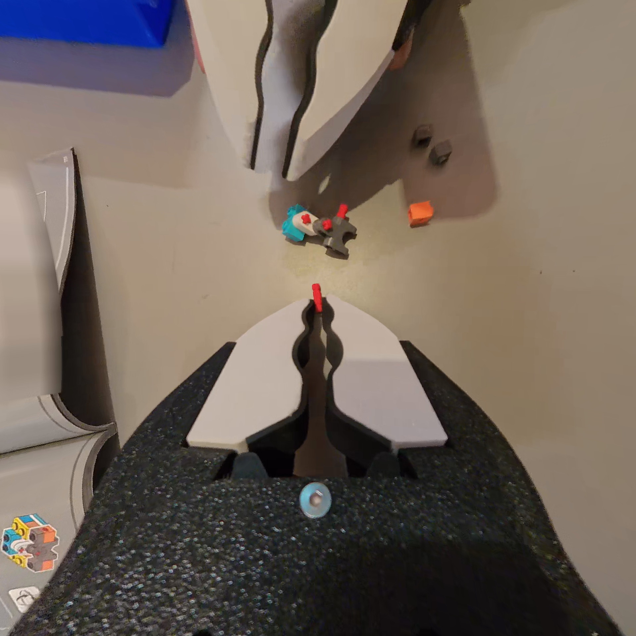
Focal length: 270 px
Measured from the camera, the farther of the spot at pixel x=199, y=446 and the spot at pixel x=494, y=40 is the spot at pixel x=494, y=40.
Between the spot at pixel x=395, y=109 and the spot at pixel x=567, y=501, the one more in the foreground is the spot at pixel x=567, y=501.
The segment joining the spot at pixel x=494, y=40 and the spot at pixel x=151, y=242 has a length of 22.5cm.
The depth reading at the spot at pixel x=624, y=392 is 12.7cm.
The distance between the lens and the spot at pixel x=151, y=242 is 16.0cm.
